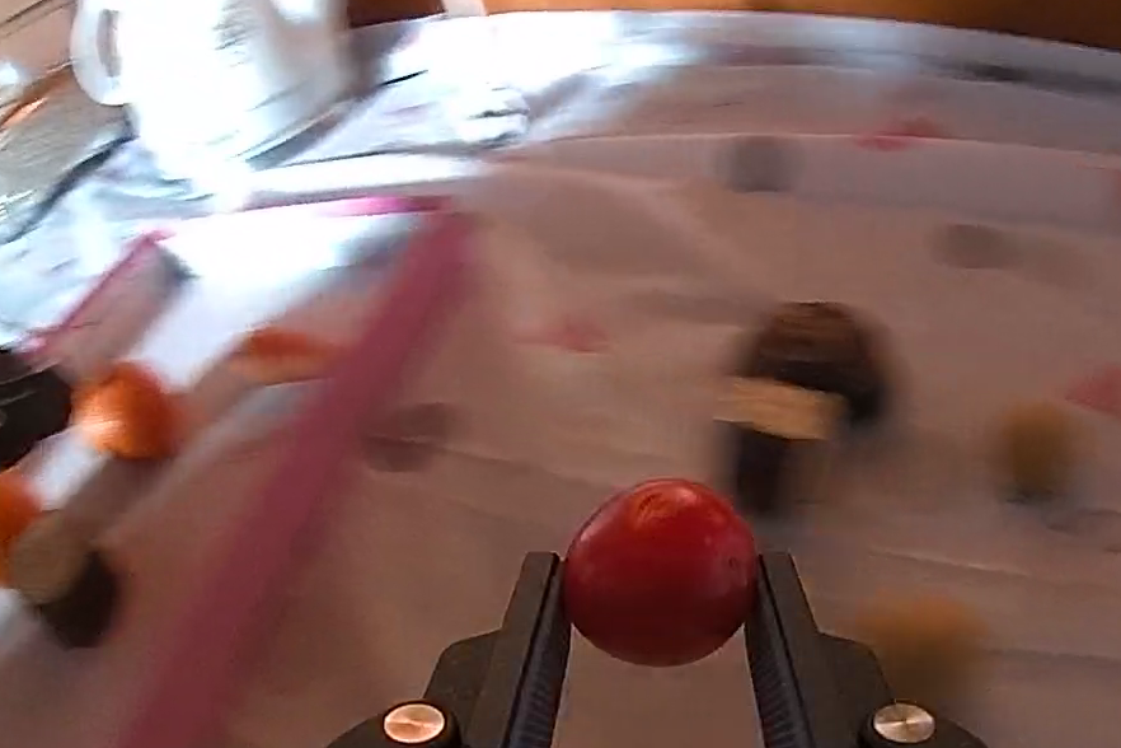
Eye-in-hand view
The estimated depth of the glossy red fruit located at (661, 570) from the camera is 10.7 centimetres.
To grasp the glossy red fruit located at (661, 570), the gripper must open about 2.8 centimetres.
